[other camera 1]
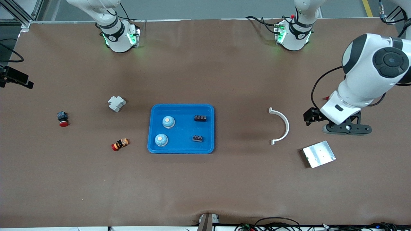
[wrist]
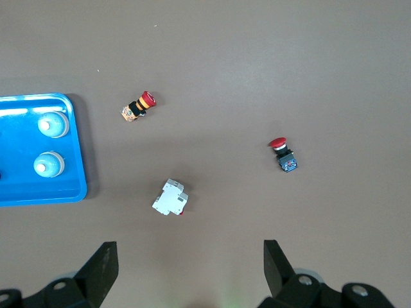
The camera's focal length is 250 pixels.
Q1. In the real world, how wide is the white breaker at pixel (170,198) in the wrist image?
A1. roughly 6 cm

